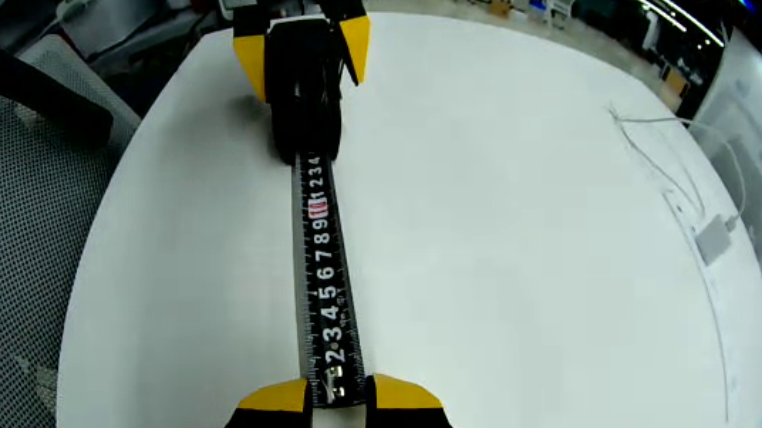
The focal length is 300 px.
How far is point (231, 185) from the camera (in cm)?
18.3
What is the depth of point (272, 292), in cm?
14.4
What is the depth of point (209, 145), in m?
0.21
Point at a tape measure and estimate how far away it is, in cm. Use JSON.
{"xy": [334, 373], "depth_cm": 11.4}
